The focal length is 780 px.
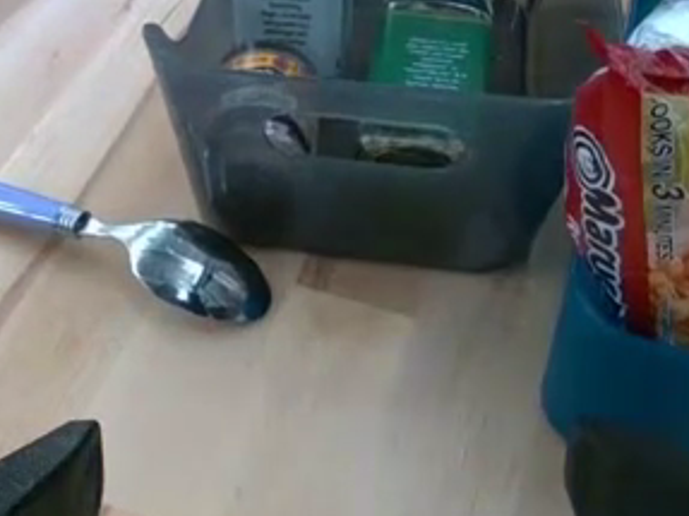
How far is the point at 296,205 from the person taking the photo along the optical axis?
0.263 metres

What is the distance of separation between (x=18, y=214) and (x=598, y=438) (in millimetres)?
236

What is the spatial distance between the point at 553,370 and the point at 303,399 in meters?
0.075

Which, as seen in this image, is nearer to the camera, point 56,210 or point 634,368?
point 634,368

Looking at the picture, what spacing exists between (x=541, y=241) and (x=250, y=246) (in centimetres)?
10.5

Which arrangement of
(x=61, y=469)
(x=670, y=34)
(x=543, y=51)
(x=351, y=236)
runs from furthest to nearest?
(x=543, y=51) → (x=351, y=236) → (x=670, y=34) → (x=61, y=469)

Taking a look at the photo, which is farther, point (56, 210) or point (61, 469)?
point (56, 210)

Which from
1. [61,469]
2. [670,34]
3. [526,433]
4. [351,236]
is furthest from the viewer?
[351,236]

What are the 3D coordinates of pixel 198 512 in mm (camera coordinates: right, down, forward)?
(-43, 74, 219)

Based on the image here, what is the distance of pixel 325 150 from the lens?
24.3 cm

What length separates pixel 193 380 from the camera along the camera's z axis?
9.73 inches

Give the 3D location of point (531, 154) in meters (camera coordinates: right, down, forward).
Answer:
(0.052, -0.029, 0.231)

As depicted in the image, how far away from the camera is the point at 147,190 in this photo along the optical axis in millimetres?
302

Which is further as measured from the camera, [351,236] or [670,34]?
[351,236]

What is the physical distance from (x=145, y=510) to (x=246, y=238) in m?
0.104

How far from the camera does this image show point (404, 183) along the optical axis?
24.8 cm

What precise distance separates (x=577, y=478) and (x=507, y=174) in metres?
0.144

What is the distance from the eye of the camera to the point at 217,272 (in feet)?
0.855

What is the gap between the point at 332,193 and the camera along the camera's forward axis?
0.840 feet

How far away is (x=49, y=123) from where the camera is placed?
0.325 meters

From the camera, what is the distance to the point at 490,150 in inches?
9.07

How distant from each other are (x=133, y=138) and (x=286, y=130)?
109 millimetres

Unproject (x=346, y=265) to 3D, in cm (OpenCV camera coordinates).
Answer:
(0.0, 0.3, 28.0)
